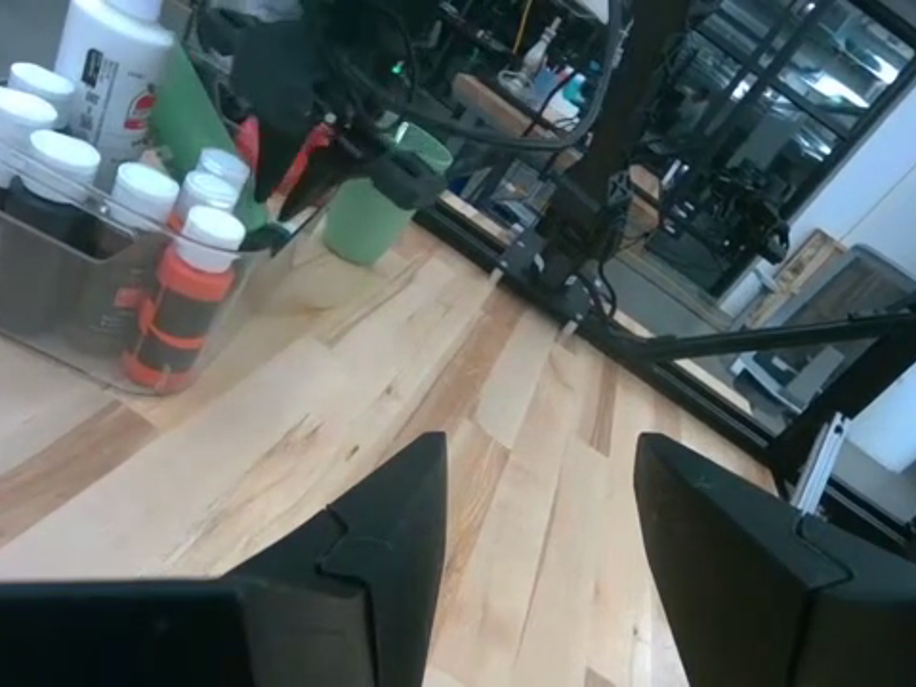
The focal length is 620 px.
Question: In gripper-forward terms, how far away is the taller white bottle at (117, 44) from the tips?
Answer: 25.1 centimetres

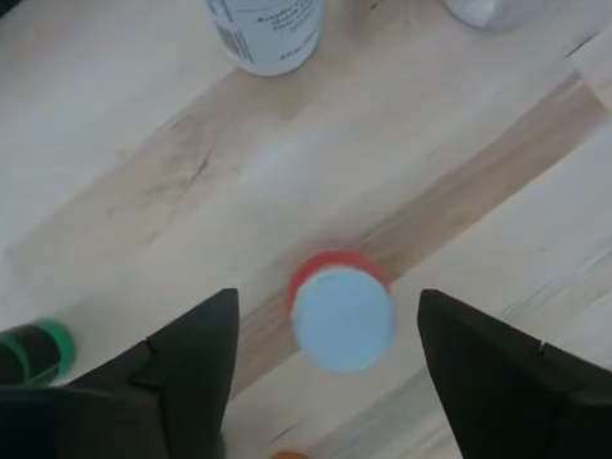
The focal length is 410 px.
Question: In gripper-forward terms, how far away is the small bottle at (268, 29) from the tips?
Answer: 7.9 centimetres

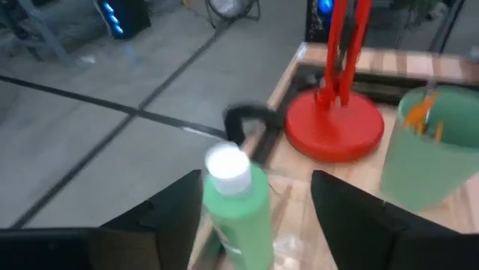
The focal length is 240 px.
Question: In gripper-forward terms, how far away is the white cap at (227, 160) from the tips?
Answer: 5.4 centimetres

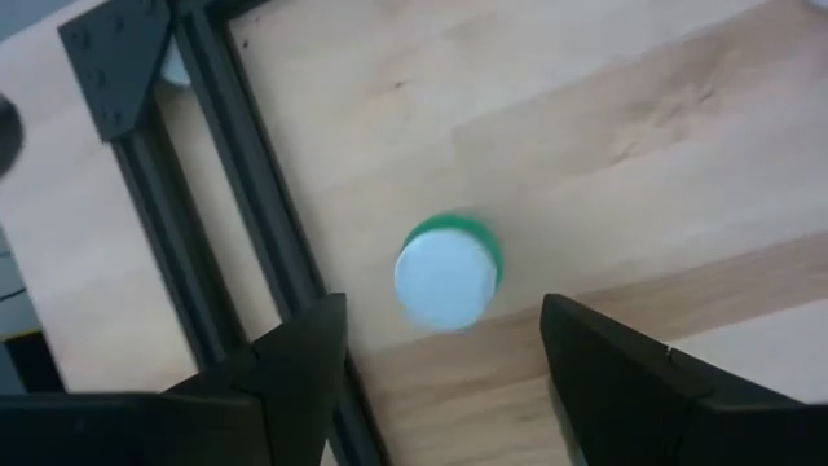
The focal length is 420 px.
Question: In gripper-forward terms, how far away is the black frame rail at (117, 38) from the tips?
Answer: 12.4 centimetres

